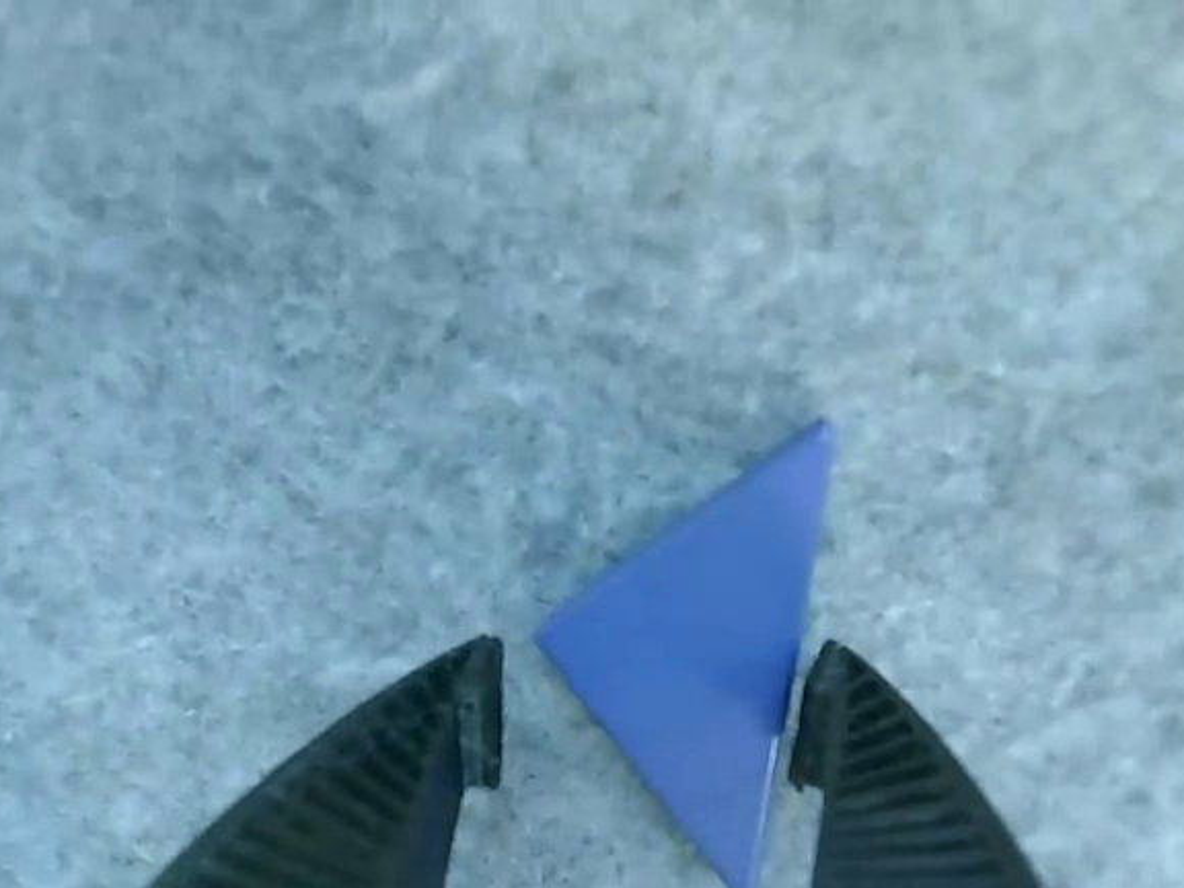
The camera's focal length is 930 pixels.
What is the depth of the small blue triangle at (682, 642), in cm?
11.6
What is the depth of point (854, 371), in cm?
11.9
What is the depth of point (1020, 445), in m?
0.117
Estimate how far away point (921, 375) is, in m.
0.118
